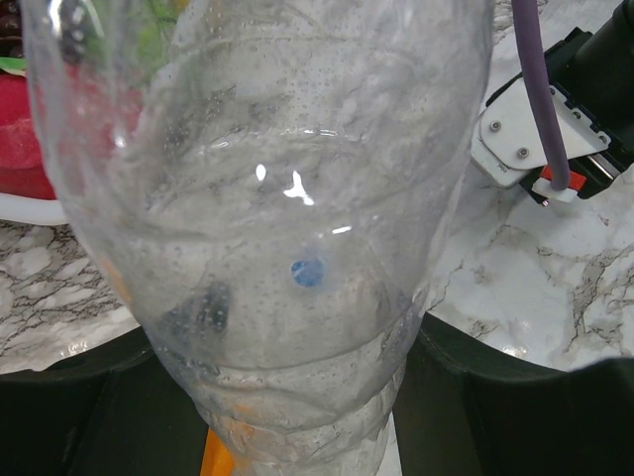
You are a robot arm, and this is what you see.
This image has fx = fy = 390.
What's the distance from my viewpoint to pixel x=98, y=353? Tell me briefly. The depth is 83 mm.
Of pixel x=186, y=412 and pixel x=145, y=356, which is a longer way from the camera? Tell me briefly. That would be pixel x=186, y=412.
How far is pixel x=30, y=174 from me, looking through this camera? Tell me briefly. Looks like 239 mm.
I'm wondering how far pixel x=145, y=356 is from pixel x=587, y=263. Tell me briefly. I get 351 mm.
